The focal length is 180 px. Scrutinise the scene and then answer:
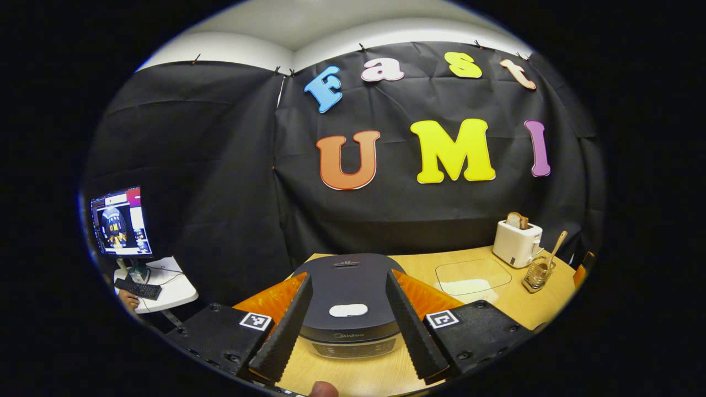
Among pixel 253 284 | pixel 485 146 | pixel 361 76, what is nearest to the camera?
pixel 485 146

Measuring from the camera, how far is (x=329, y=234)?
0.83 meters

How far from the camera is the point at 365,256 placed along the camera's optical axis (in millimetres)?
322

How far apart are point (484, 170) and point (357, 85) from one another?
73.5cm

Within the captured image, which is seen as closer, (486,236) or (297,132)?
(486,236)

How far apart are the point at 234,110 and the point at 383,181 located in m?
0.89

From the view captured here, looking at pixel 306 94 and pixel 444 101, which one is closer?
pixel 444 101

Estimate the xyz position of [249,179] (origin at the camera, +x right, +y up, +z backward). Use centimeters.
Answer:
(-53.0, 12.5, -79.1)

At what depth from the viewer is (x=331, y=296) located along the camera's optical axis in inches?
7.69

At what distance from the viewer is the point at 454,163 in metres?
0.57

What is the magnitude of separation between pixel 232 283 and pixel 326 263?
0.80 metres

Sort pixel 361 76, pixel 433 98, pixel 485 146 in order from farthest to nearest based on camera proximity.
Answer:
pixel 361 76 > pixel 433 98 > pixel 485 146

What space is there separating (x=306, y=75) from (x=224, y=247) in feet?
4.04

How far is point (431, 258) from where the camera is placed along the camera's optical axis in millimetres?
634

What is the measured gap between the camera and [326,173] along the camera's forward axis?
31.90 inches

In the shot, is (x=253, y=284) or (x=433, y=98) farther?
(x=253, y=284)

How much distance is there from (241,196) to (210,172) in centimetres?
22.0

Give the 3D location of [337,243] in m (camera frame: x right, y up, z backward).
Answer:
(-0.068, -0.239, -0.826)

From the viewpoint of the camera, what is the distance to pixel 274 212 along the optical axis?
90.8 cm

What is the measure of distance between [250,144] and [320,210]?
56.2 cm

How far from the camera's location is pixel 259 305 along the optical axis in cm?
7.7

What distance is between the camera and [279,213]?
0.92 meters

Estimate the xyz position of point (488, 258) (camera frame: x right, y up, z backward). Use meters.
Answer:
(0.534, -0.257, -0.489)
